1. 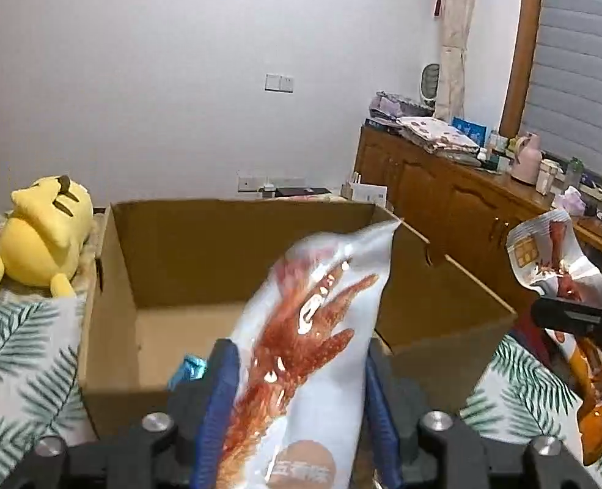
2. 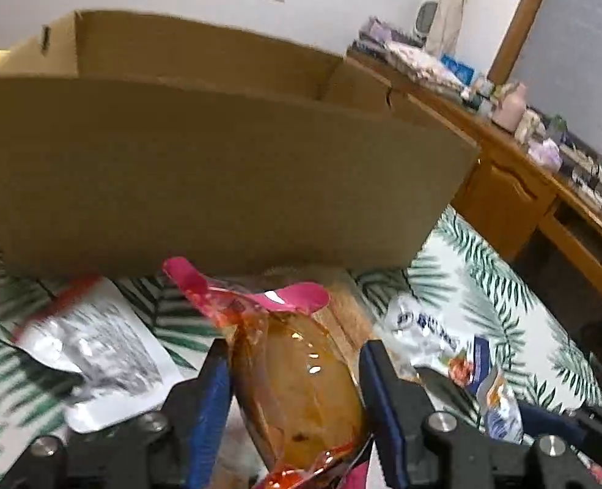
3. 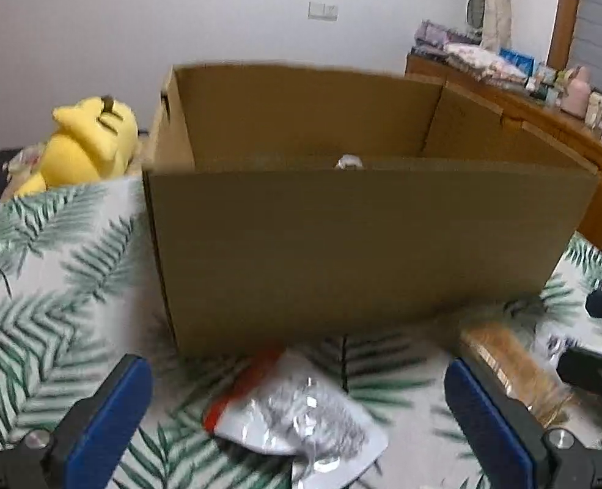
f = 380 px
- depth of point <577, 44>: 133.6 centimetres.
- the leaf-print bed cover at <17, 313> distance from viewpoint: 21.0 centimetres.
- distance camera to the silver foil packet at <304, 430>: 16.0 centimetres.
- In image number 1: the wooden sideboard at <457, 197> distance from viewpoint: 164.6 centimetres.
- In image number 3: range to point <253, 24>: 170.0 centimetres.
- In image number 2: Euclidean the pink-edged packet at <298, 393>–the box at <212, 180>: 12.3 centimetres.
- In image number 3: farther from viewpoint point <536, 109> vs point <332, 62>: Point <332, 62>.
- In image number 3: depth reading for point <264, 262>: 17.4 centimetres.
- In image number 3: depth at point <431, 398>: 20.0 centimetres.
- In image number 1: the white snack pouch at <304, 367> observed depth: 11.9 centimetres.
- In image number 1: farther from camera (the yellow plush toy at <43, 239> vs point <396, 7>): Point <396, 7>.
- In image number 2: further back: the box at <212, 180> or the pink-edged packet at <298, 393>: The box.
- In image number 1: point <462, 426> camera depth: 7.4 centimetres.
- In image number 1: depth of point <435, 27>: 210.7 centimetres.
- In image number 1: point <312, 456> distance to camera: 10.0 centimetres.
